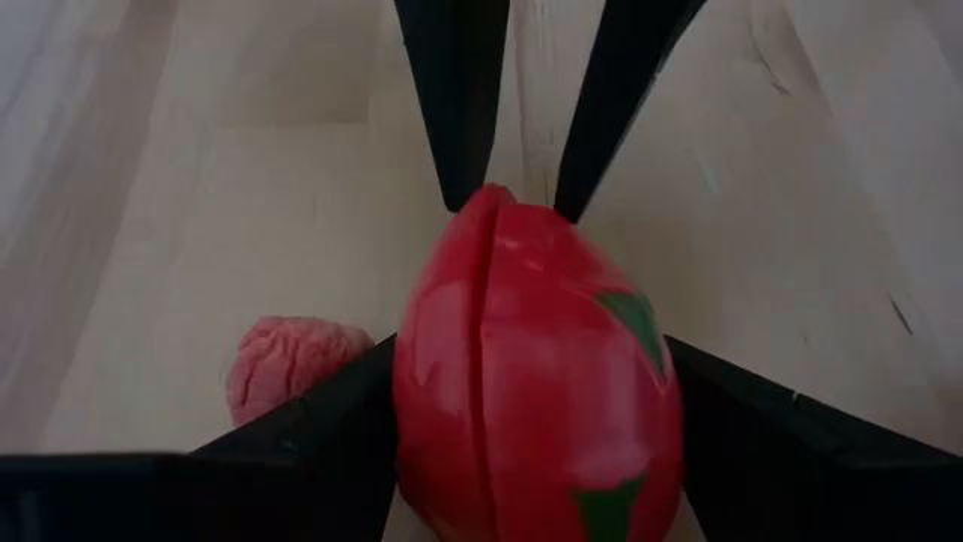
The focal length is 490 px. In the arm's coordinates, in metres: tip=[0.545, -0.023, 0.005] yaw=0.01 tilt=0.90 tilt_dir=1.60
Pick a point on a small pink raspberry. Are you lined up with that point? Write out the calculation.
Small pink raspberry: at (294, 366)
Going straight down, the gripper lands at: (529, 360)
Error right in the image ≈ -0.046 m
Error up in the image ≈ -0.008 m
Image right, in the arm's axes = (cos(yaw), sin(yaw)) = (cos(0.01), sin(0.01)) = (1.000, 0.010)
Image up, in the arm's axes = (-sin(yaw), cos(yaw)) = (-0.010, 1.000)
Move = error right * image right + error up * image up = -0.046 * (1.000, 0.010) + (-0.008) * (-0.010, 1.000) = (-0.046, -0.008) m
Target = tip + move = (0.545, -0.023) + (-0.046, -0.008) = (0.499, -0.031) m
Distance to move = sqrt((-0.046)^2 + (-0.008)^2) = 0.047 m
Lined up (within 0.02 m)? 0.047 >= 0.02, so no
